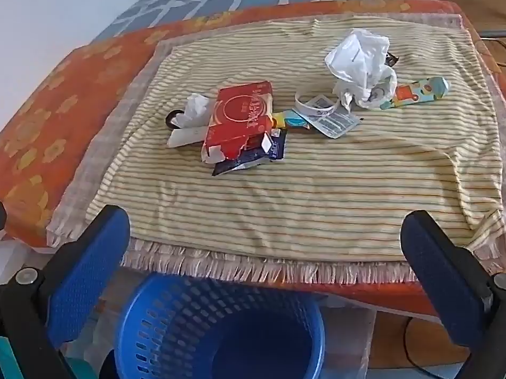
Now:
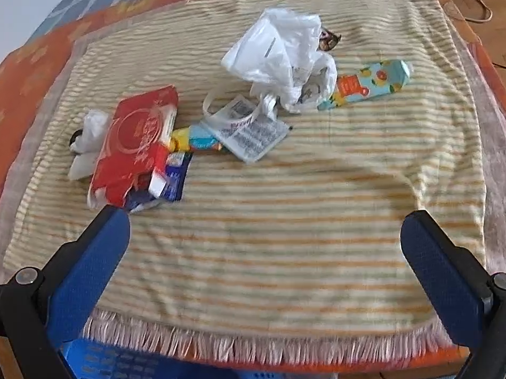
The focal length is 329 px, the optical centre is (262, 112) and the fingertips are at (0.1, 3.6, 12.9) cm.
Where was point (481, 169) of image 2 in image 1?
[499, 153]
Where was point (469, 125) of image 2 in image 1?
[490, 126]
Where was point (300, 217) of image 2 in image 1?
[369, 176]
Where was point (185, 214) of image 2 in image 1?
[279, 173]
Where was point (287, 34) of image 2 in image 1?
[366, 48]
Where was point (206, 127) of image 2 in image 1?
[297, 112]
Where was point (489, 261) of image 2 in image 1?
out of view
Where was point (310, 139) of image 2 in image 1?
[376, 127]
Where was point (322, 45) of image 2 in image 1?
[386, 61]
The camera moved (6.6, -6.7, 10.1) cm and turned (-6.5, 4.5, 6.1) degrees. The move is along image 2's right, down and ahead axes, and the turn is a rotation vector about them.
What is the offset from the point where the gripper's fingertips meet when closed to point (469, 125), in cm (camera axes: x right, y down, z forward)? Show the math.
In image 1: (490, 126)
Lens distortion: too large to triangulate
Estimated depth ~ 27.8 cm
Right of the camera ~ 20.4 cm
Down from the camera ~ 1.3 cm
From the fingertips = (right, down, depth) - fingertips = (20.4, 1.3, 27.8) - (0.1, 3.6, 12.9) = (20.3, -2.3, 14.9) cm
Would the fingertips close on that exact spot? no
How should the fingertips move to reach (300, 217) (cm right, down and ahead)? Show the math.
In image 1: (369, 176)
Lens distortion: small
With the camera's turn undone = (369, 176) rotated by (6.5, -4.5, -6.1) degrees = (344, 127)
Shift in y = 127 - 217 = -90 px
Pixels from centre = 127 - 112 = 15 px
Depth = (focal length * move down - pixels from centre * move ahead) / shift = (329 * (-6.7) - 15 * 10.1) / (-90) = (-2204.3 - 151.5) / (-90) = -2355.8 / (-90) = 26.2 cm
Right of the camera ~ 3.1 cm
Down from the camera ~ 8.6 cm
From the fingertips = (right, down, depth) - fingertips = (3.1, 8.6, 26.2) - (0.1, 3.6, 12.9) = (3.0, 5.0, 13.3) cm
Would the fingertips close on that exact spot? no
